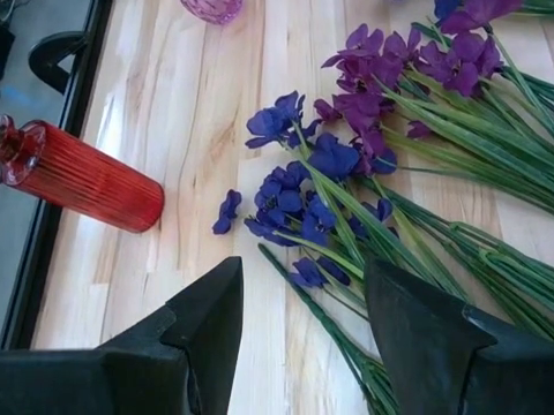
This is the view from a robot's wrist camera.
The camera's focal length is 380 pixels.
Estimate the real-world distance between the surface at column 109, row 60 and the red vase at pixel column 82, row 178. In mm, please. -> 262
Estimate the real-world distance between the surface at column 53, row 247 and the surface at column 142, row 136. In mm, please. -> 150
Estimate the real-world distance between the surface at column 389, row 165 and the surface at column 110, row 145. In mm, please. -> 299
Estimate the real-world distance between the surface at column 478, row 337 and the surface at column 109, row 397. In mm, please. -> 57
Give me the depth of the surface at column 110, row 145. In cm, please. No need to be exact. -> 40
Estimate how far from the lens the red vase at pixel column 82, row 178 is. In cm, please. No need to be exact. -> 27
